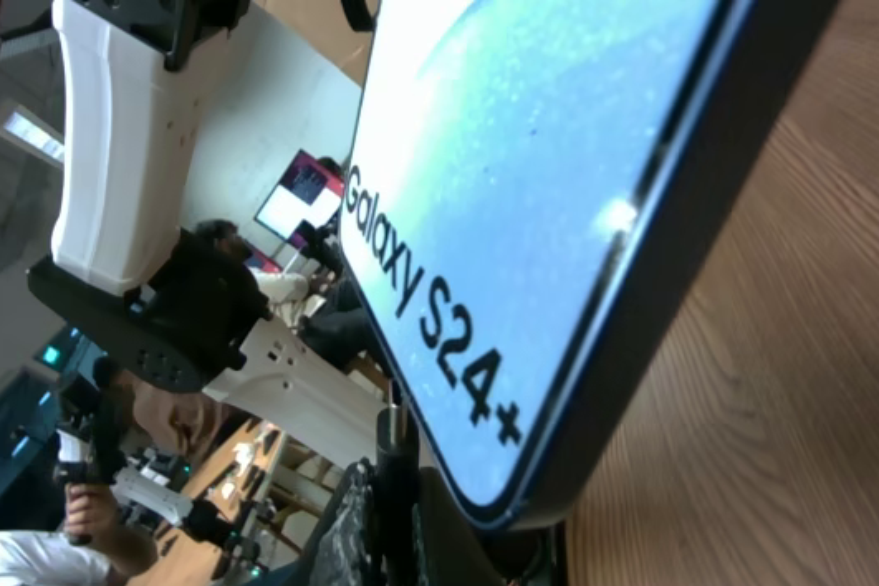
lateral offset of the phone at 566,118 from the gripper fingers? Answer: Right: 15 millimeters
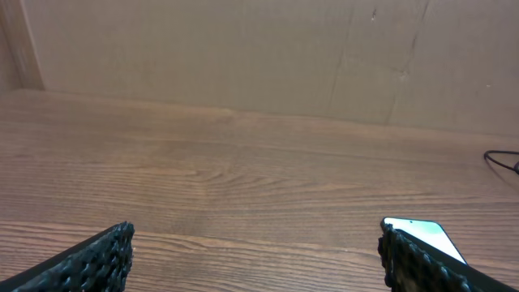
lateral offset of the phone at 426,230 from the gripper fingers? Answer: Right: 204 millimeters
